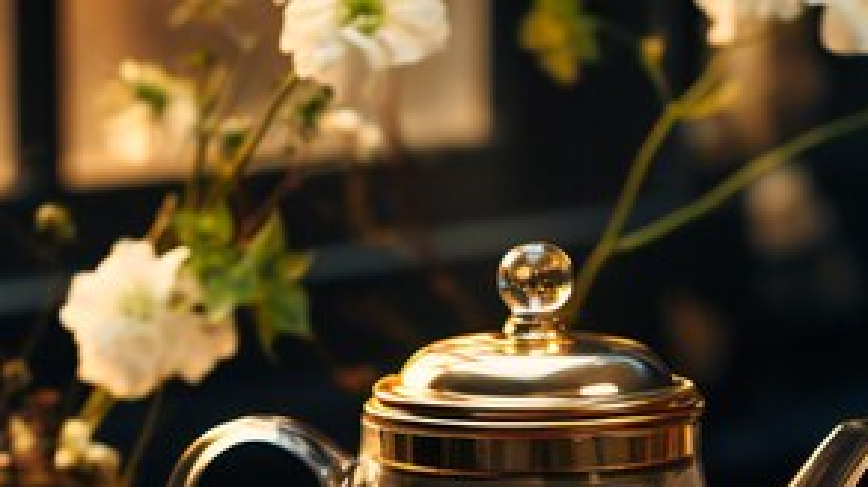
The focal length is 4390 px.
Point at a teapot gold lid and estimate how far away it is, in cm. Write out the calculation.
Location: (533, 390)
Edges: (367, 402), (694, 387)
Span in pixels = √((694 - 367)² + (402 - 387)²) = 327 px
True span ≈ 8.8 cm
Distance from the camera = focal length · true span / span in pixels = 4390 · 8.8 / 327 = 118.1 cm
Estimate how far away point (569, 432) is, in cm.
117.0
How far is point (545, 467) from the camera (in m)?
1.175
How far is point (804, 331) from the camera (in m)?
2.531
